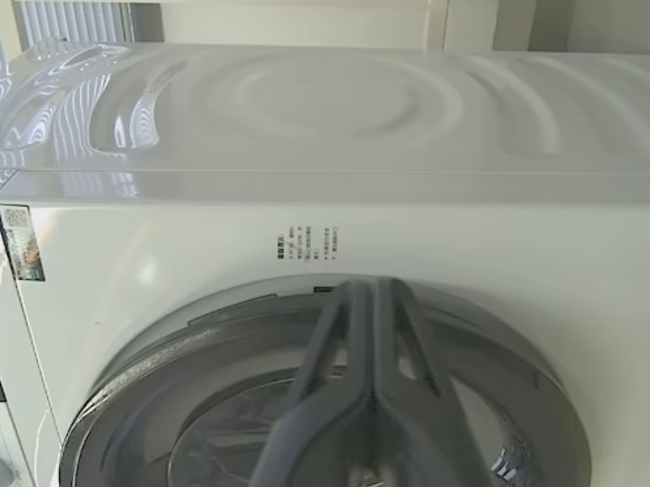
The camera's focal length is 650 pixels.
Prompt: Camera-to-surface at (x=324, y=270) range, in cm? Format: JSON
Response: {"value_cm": 47.2}

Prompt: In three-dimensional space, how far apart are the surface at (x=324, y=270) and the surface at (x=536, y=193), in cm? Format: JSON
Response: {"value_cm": 16.5}

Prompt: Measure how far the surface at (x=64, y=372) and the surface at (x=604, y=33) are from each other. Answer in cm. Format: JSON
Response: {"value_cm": 84.8}

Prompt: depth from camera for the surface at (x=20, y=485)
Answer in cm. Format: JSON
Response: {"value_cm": 61.8}

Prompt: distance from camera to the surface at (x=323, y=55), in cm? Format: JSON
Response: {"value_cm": 70.9}

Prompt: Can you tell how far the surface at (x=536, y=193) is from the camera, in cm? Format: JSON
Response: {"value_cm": 45.9}

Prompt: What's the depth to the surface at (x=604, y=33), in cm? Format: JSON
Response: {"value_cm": 91.6}

